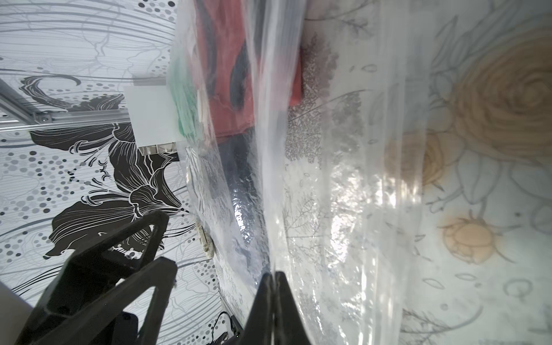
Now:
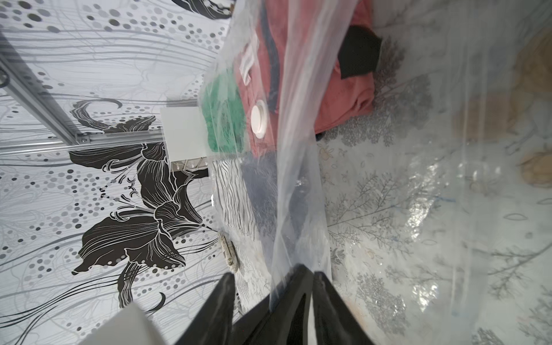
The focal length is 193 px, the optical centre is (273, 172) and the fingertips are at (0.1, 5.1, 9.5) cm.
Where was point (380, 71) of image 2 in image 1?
[314, 78]
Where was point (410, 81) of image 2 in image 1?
[342, 97]
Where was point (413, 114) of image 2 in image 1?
[345, 139]
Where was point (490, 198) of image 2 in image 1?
[412, 256]
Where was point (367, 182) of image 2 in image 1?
[305, 204]
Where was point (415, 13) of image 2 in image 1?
[349, 6]
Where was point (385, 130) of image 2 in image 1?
[319, 150]
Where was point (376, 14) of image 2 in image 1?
[312, 5]
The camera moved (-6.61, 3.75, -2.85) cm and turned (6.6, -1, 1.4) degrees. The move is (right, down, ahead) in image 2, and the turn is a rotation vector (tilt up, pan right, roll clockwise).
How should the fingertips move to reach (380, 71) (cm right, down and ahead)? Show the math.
Same point in image 1: (314, 78)
Lens distortion: small
With the camera's turn undone = (314, 78) rotated by (-6.6, 1, -1.4) degrees = (314, 103)
Parallax in x = 314 - 380 = -66 px
Pixels from centre = 314 - 273 = 41 px
Depth = (focal length * move right - pixels from centre * move ahead) / parallax = (193 * (-6.61) - 41 * (-2.85)) / (-66) = (-1275.73 - (-116.85)) / (-66) = -1158.88 / (-66) = 17.6 cm
Right of the camera ~ 9.8 cm
Down from the camera ~ -8.6 cm
Offset = (right, down, depth) - fingertips = (9.8, -8.6, 17.6) - (0.1, 5.1, 9.5) = (9.7, -13.7, 8.1) cm
Between the fingers? no
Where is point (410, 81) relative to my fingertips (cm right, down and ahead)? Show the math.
Same point in image 1: (342, 97)
Lens distortion: small
With the camera's turn undone = (342, 97) rotated by (-6.6, 1, -1.4) degrees = (342, 120)
Parallax in x = 342 - 410 = -68 px
Pixels from centre = 342 - 273 = 69 px
Depth = (focal length * move right - pixels from centre * move ahead) / parallax = (193 * (-6.61) - 69 * (-2.85)) / (-68) = (-1275.73 - (-196.65)) / (-68) = -1079.08 / (-68) = 15.9 cm
Right of the camera ~ 11.4 cm
Down from the camera ~ -7.0 cm
Offset = (right, down, depth) - fingertips = (11.4, -7.0, 15.9) - (0.1, 5.1, 9.5) = (11.3, -12.1, 6.4) cm
Between the fingers? no
